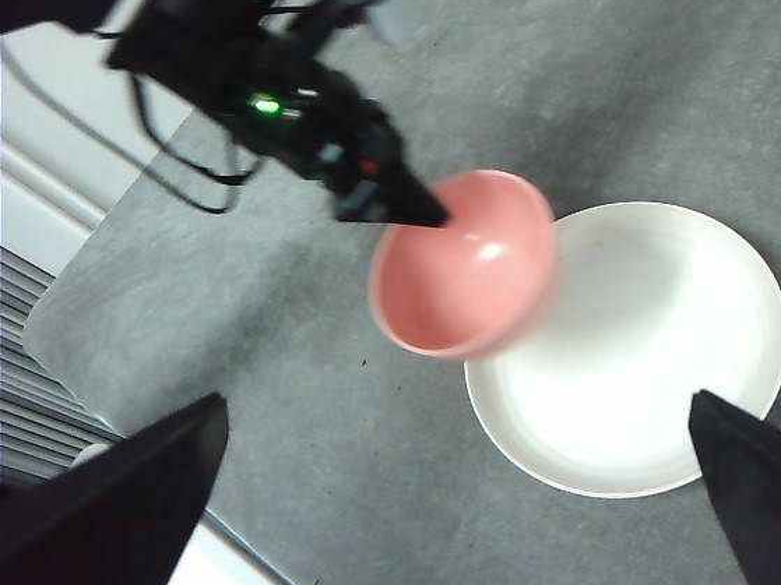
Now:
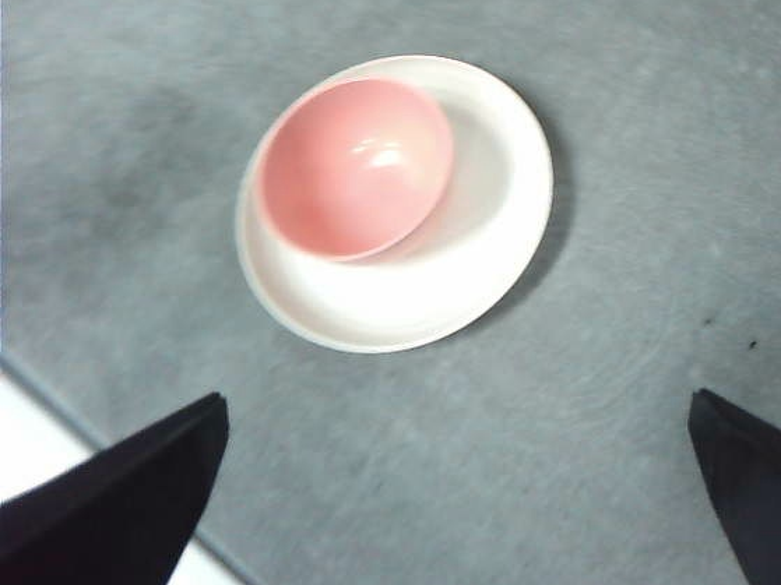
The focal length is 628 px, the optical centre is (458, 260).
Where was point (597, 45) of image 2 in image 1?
[619, 151]
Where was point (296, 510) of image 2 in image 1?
[403, 573]
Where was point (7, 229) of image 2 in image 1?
[166, 368]
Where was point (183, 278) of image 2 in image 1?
[301, 386]
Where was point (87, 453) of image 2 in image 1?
[228, 543]
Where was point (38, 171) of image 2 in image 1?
[190, 320]
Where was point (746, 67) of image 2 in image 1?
[748, 146]
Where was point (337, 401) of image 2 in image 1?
[431, 471]
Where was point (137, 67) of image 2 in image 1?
[263, 231]
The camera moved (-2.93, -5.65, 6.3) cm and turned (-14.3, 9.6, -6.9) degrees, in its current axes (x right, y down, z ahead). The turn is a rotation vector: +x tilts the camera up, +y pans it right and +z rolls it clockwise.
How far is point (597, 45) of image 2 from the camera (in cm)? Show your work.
In image 1: (619, 151)
Lens distortion: small
Without the rotation = (619, 151) rotated by (14.3, -9.6, 6.9) degrees = (540, 0)
Parallax in x = 540 - 597 = -57 px
Pixels from centre = 540 - 458 = 82 px
Depth = (focal length * move right - pixels from centre * move ahead) / parallax = (628 * (-2.93) - 82 * 6.3) / (-57) = (-1840.04 - 516.6) / (-57) = -2356.64 / (-57) = 41.3 cm
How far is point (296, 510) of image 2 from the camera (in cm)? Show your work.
In image 1: (403, 573)
Lens distortion: small
Without the rotation = (403, 573) rotated by (14.3, -9.6, 6.9) degrees = (277, 388)
Parallax in y = 388 - 510 = -122 px
Pixels from centre = 388 - 260 = 128 px
Depth = (focal length * move down - pixels from centre * move ahead) / parallax = (628 * (-5.65) - 128 * 6.3) / (-122) = (-3548.2 - 806.4) / (-122) = -4354.6 / (-122) = 35.7 cm
